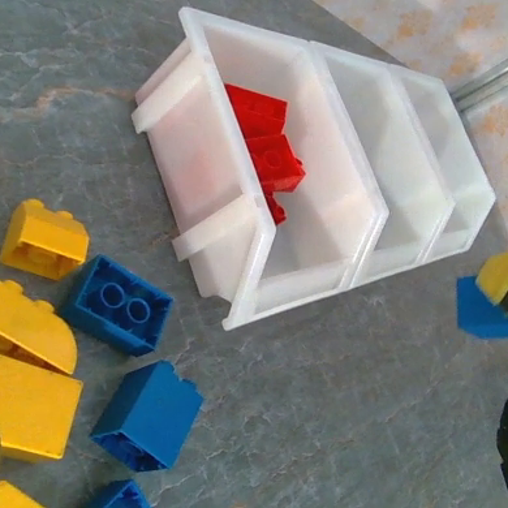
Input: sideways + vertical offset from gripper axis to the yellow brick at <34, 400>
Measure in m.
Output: 0.085 m left, 0.077 m down
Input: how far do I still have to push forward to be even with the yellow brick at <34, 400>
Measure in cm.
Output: Approximately 8.6 cm
